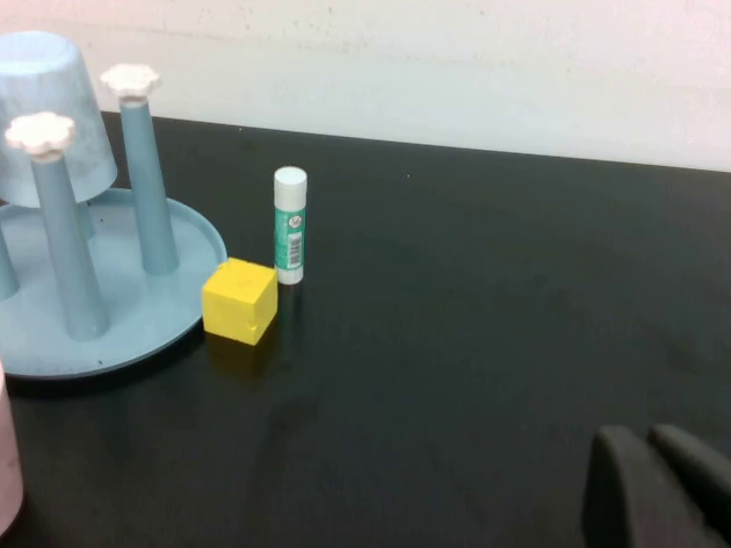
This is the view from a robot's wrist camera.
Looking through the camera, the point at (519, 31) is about 20 in away.
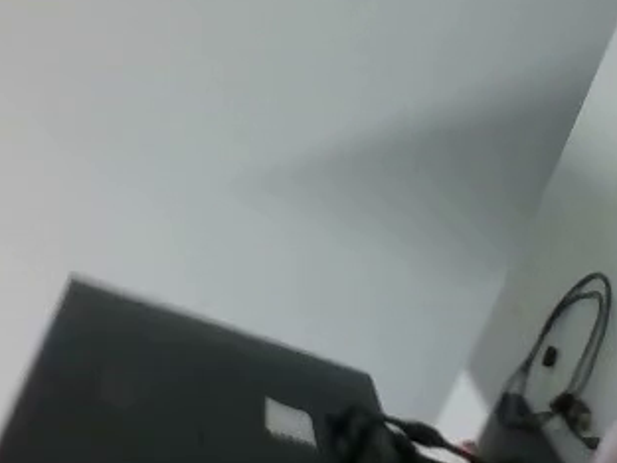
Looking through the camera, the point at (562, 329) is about 43 in away.
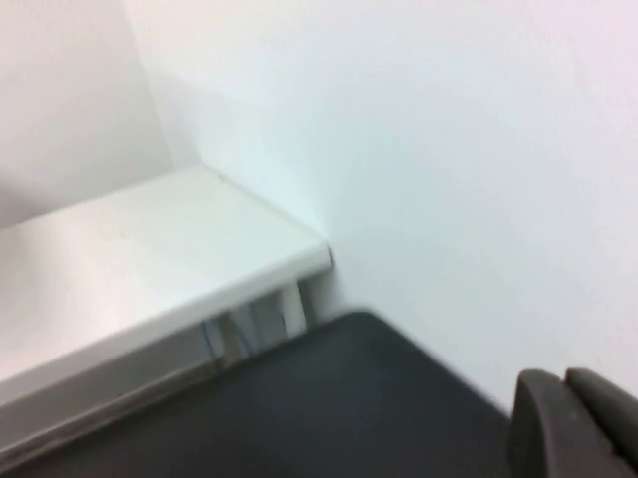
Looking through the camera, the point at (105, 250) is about 42 in away.
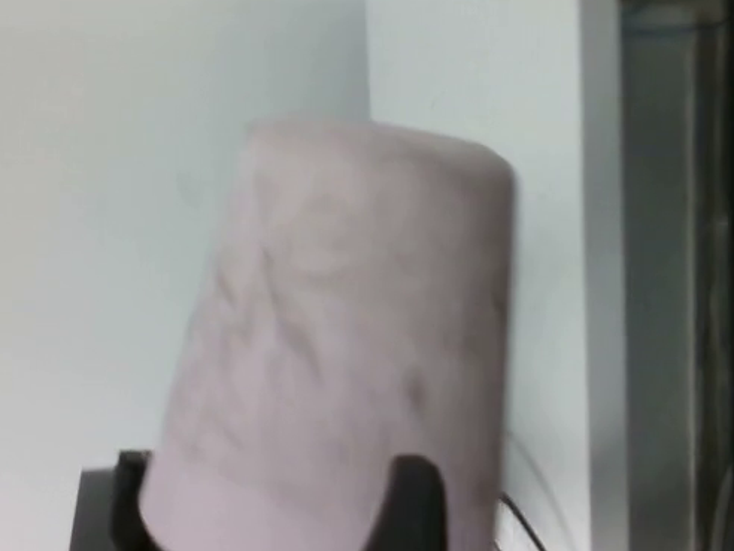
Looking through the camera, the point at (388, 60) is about 47 in away.
